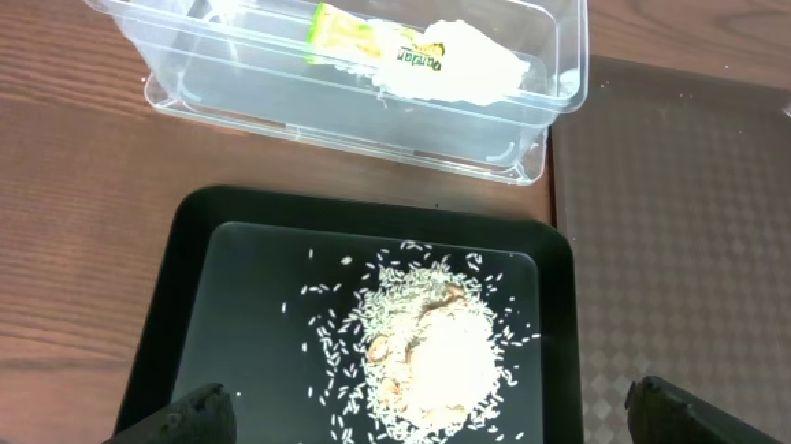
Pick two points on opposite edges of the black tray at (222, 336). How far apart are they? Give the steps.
Real size ≈ 27.8 cm
Opposite edges: (141, 338), (576, 338)
Apparent size = 576 - 141 = 435 px
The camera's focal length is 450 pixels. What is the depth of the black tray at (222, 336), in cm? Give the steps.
Depth = focal length * real size / apparent size = 450 * 27.8 / 435 = 28.8 cm
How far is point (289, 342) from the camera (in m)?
0.304
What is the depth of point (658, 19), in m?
0.475
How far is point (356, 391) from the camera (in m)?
0.299
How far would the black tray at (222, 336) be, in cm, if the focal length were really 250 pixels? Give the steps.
Depth = focal length * real size / apparent size = 250 * 27.8 / 435 = 16.0 cm
